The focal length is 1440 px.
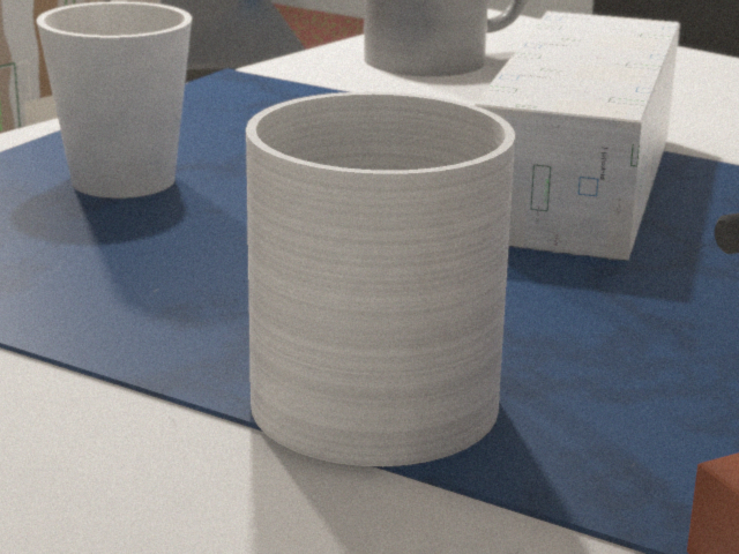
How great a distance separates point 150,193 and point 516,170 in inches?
7.02

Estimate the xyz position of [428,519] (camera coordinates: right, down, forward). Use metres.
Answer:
(0.018, 0.073, 0.431)

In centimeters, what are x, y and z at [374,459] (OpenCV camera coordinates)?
(0.2, 5.8, 45.4)

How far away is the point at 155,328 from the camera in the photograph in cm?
54.5

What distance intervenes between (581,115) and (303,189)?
0.205 m

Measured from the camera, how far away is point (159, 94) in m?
0.656

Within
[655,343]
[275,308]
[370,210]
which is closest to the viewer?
[370,210]

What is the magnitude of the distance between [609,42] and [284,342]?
1.072ft

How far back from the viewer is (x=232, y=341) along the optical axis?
53.6cm

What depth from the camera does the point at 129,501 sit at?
439mm

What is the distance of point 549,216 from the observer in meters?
0.615

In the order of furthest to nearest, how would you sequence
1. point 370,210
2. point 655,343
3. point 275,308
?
point 655,343 → point 275,308 → point 370,210

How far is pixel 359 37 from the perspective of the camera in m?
0.972

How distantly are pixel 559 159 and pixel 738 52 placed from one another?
4.646ft

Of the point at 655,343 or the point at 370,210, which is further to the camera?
the point at 655,343

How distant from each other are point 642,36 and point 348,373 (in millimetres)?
348

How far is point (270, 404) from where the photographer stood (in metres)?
0.466

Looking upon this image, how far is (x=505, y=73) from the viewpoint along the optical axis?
2.138ft

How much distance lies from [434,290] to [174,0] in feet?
6.291

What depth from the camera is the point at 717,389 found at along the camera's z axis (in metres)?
0.507

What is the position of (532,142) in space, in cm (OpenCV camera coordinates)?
(6.9, -5.7, 60.5)
